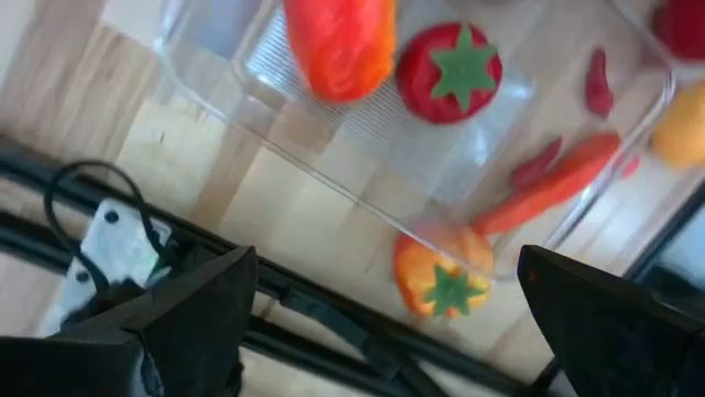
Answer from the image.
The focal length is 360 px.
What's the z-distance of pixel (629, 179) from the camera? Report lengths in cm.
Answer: 33
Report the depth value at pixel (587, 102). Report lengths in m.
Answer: 0.30
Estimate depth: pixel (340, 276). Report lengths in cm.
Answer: 32
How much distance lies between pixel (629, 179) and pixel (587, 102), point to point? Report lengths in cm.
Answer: 9
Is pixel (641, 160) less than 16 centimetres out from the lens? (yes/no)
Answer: No
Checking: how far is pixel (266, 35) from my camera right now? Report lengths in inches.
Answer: 10
